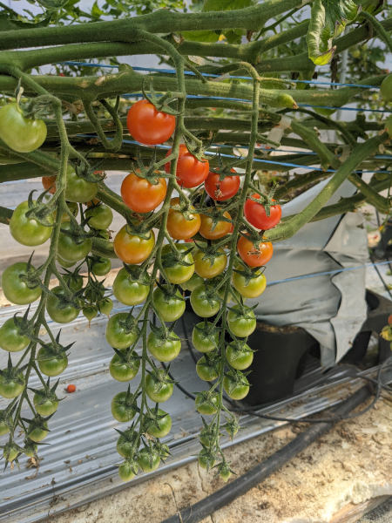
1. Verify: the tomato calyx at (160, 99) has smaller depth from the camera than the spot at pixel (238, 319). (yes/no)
Yes
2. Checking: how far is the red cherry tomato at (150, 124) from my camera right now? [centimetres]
34.2 centimetres
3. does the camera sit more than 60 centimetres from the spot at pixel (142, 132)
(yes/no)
No
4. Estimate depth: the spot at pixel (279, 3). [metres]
0.417 metres
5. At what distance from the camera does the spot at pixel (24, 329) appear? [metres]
0.356 metres
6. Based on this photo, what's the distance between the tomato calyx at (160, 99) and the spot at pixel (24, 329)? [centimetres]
16.8 centimetres
